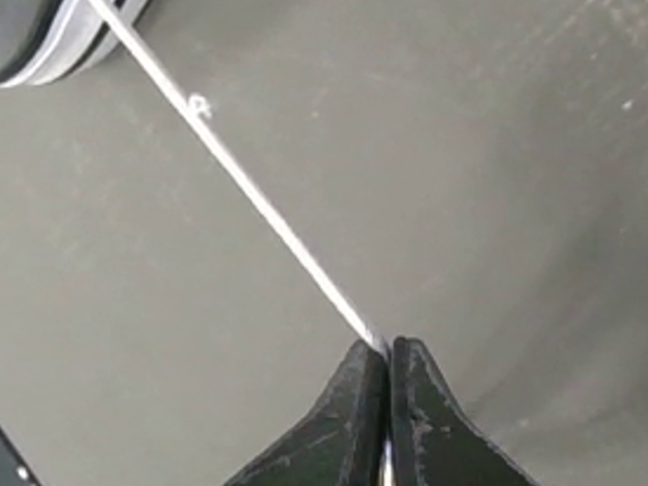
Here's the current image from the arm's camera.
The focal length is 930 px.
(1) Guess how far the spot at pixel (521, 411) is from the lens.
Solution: 19.7 cm
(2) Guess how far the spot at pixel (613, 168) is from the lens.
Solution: 16.7 cm
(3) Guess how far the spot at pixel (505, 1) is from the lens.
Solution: 17.0 cm
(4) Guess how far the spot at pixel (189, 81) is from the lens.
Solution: 22.7 cm
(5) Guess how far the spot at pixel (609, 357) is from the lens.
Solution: 18.0 cm
